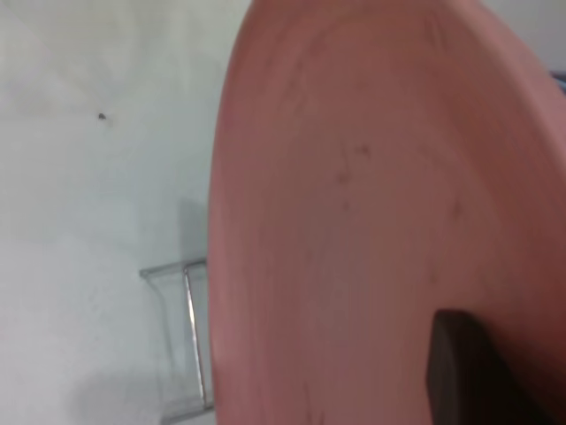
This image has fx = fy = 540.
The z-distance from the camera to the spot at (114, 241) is 33.3 centimetres.
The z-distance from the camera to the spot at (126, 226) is 33.8 centimetres.
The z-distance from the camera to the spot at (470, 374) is 9.7 centimetres.
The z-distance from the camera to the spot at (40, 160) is 33.0 centimetres.
